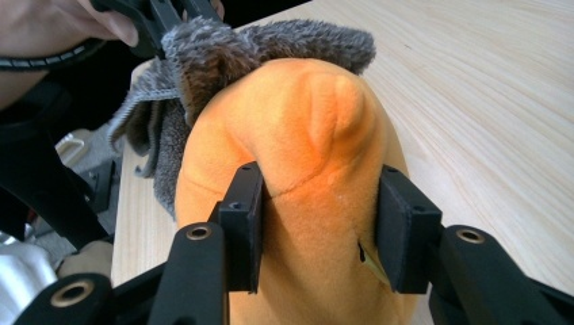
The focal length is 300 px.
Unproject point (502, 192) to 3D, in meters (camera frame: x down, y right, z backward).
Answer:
(0.021, 0.146, -0.198)

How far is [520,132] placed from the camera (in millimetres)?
227

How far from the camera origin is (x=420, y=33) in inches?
13.92

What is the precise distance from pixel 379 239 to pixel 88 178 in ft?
5.20

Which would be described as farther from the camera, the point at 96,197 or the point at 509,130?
the point at 96,197

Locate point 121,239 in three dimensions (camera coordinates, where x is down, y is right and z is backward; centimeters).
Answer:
(6.4, -13.8, -24.3)

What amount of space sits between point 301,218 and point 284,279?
0.02 metres

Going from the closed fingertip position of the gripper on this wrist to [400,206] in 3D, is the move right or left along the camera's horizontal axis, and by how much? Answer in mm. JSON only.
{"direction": "right", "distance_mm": 20}

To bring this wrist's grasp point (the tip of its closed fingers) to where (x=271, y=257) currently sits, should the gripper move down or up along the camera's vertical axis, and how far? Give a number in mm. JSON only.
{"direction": "down", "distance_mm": 22}

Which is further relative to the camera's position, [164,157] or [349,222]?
[164,157]

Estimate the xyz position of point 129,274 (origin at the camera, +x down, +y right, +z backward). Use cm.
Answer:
(8.4, -11.8, -21.9)

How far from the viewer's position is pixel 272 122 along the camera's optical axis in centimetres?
8.5

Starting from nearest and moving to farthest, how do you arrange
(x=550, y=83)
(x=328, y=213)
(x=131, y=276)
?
(x=328, y=213) < (x=131, y=276) < (x=550, y=83)

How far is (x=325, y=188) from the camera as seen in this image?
84mm

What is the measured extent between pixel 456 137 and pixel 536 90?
3.53 inches

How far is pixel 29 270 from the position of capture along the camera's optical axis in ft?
1.01

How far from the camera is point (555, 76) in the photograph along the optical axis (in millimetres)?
258

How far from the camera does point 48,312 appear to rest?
4.7 centimetres

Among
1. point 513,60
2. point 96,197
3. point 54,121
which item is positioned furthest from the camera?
point 96,197

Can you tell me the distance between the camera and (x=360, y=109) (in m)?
0.09

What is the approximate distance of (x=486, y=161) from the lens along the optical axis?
21.6 centimetres

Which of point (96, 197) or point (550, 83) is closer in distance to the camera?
point (550, 83)

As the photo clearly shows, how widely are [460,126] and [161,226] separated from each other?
0.26 metres

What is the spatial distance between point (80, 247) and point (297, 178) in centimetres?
56.0

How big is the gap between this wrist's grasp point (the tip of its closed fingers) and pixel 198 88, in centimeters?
5.9

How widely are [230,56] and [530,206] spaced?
20.4 centimetres

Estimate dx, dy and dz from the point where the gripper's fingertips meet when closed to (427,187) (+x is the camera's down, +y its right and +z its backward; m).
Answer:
(0.012, 0.093, -0.101)
